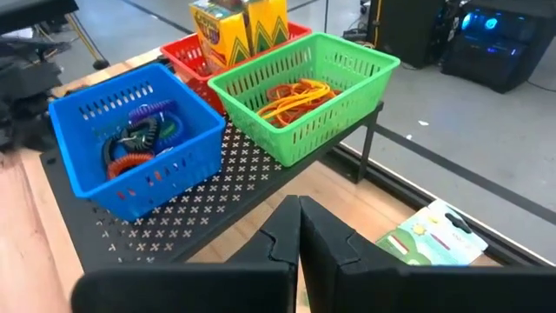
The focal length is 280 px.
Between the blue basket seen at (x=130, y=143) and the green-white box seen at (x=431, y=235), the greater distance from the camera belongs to the green-white box.
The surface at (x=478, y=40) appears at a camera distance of 1894 millimetres.
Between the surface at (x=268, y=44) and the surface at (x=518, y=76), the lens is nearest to the surface at (x=268, y=44).
